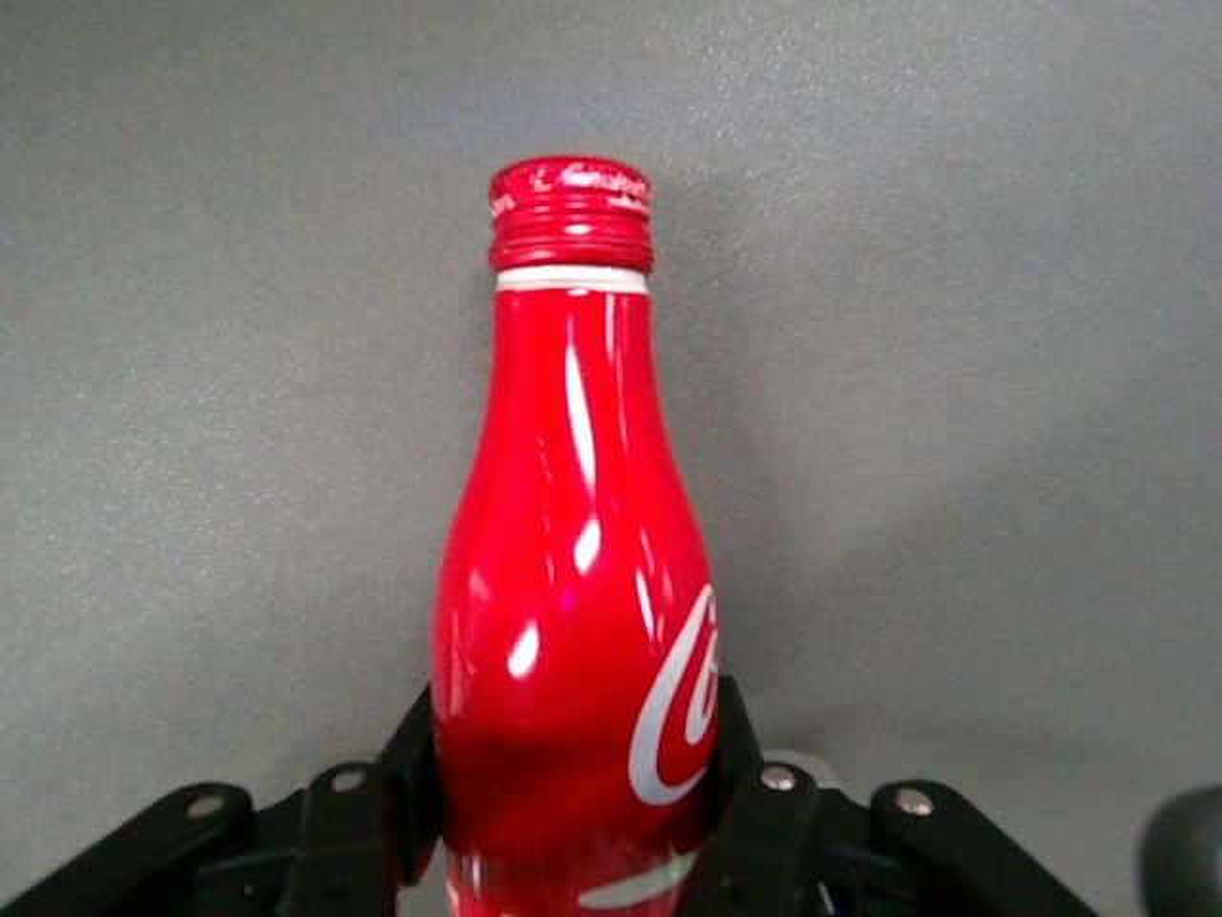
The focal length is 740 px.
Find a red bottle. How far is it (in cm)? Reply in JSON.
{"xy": [575, 616], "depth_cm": 11.0}
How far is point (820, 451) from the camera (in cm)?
15.5
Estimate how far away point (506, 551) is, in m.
0.114
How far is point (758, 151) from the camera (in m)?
0.150
